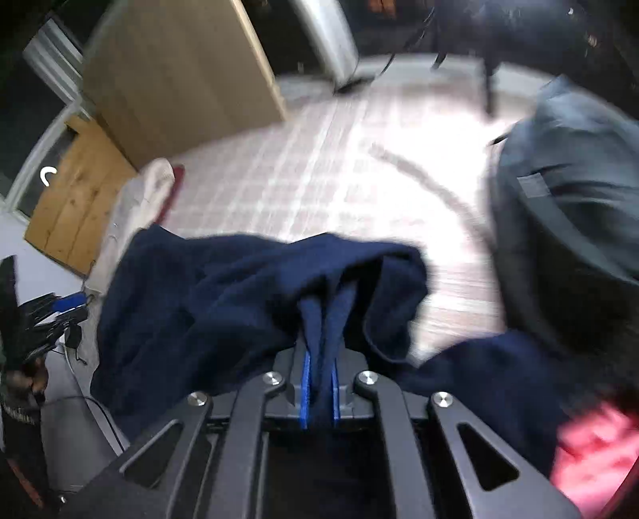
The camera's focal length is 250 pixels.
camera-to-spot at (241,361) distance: 0.13 m
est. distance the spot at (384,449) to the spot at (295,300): 0.08 m
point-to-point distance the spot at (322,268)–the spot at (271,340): 0.05 m
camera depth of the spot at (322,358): 0.09 m
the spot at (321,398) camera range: 0.08 m
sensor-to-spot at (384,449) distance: 0.05 m
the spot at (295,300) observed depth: 0.11 m
